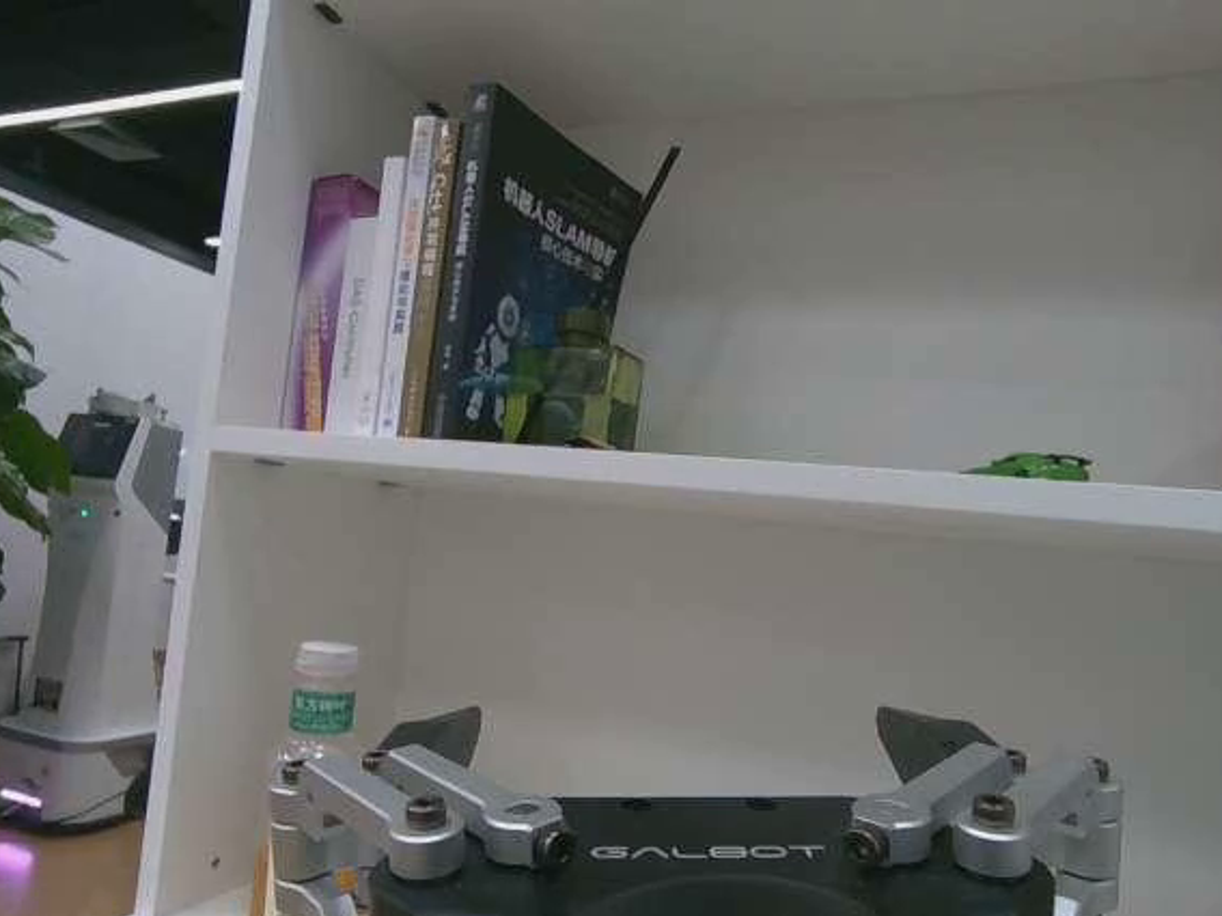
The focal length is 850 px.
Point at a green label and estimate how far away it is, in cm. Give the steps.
Pixel: (320, 712)
Edge pixels: (292, 710), (353, 715)
Apparent size = sqrt((353 - 292)^2 + (715 - 710)^2) = 61 px
Actual size: about 3.9 cm
Depth = focal length * actual size / apparent size = 850 * 3.9 / 61 = 54.3 cm
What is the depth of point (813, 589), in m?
0.663
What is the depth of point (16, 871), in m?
2.231
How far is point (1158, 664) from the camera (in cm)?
57.5
